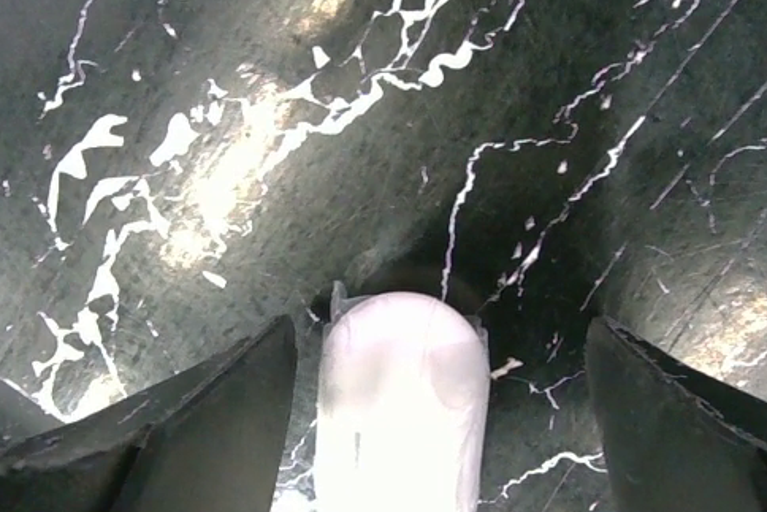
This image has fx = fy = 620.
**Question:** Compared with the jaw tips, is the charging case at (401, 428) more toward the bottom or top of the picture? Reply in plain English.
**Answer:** The charging case at (401, 428) is closer to the bottom edge than the jaw tips.

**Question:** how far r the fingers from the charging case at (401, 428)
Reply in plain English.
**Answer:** The Euclidean distance from the gripper fingertips to the charging case at (401, 428) is 27 millimetres.

